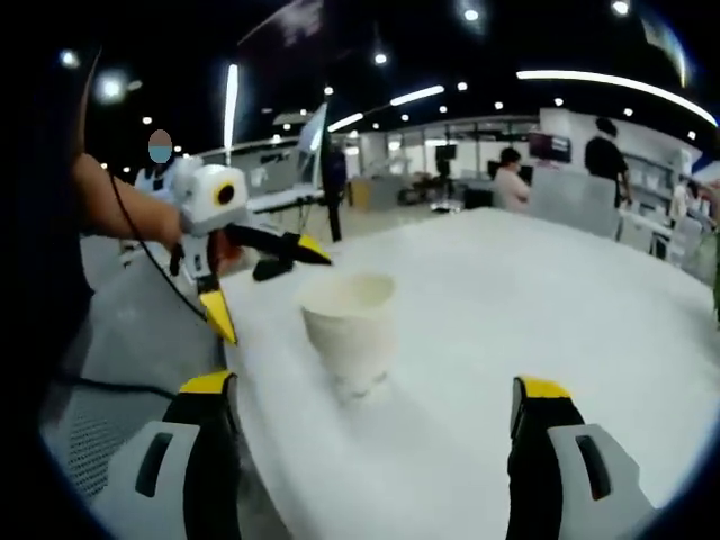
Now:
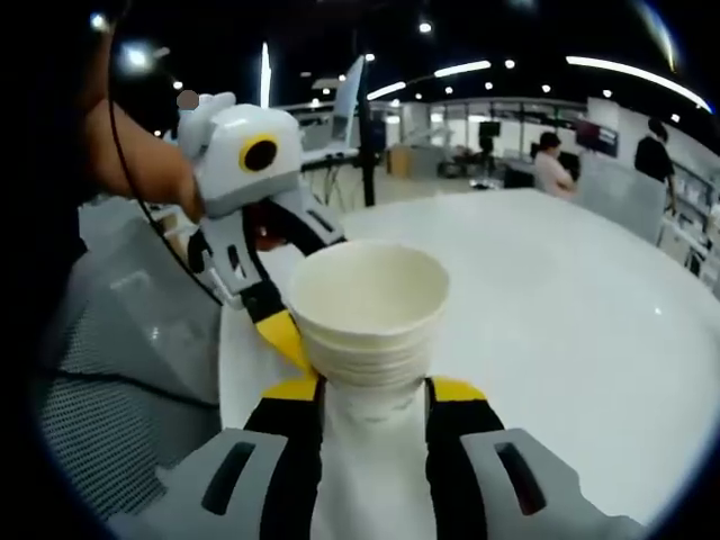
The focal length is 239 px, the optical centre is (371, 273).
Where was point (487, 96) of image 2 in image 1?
[442, 119]
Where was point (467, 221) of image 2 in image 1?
[427, 246]
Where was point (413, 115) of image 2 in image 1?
[371, 145]
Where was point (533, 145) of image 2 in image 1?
[491, 163]
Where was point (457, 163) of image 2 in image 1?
[416, 189]
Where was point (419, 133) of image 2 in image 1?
[378, 164]
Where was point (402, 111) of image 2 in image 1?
[360, 142]
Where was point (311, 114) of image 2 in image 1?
[272, 150]
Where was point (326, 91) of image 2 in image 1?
[287, 127]
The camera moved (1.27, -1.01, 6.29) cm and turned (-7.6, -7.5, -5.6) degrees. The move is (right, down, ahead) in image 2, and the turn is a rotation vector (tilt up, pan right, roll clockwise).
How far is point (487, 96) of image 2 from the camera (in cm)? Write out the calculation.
In image 1: (442, 119)
Lens distortion: too large to triangulate
Depth by eye ≈ 392.3 cm
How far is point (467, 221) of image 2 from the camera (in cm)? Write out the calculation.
In image 1: (427, 246)
Lens distortion: too large to triangulate
Depth by eye ≈ 49.6 cm
